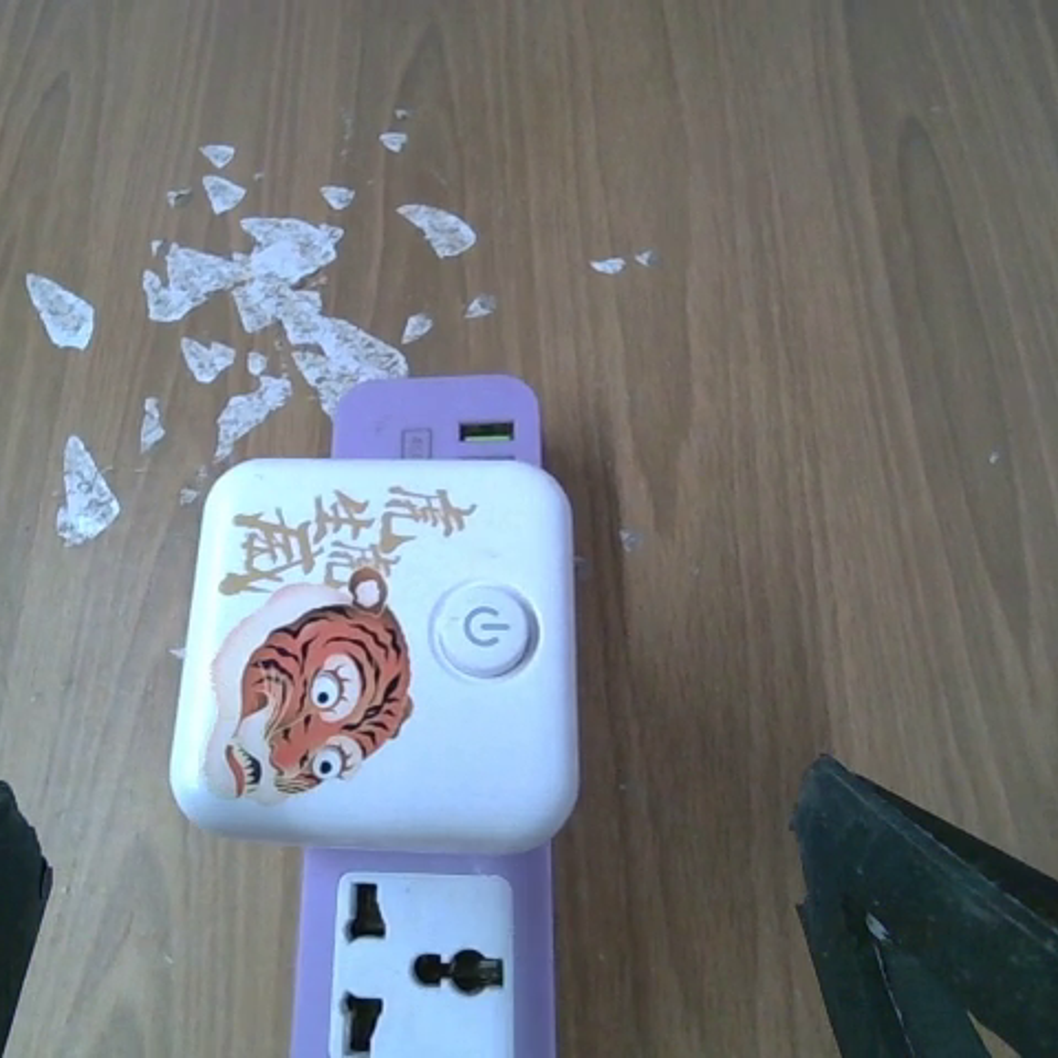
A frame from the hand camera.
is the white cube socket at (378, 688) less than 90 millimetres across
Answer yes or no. Yes
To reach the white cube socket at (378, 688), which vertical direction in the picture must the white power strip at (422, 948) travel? Up
